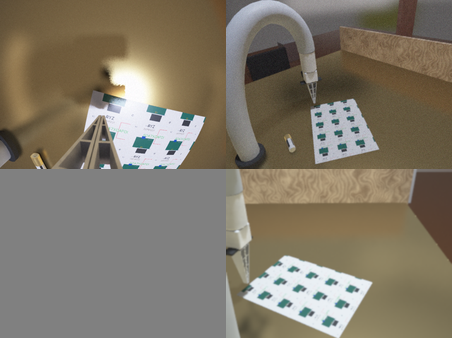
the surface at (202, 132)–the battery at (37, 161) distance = 335 millimeters.
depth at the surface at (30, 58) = 141 millimeters.
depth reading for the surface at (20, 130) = 155 millimeters.
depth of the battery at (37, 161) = 144 millimeters.
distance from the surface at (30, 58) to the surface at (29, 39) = 33 millimeters.
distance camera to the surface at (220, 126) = 152 millimeters.
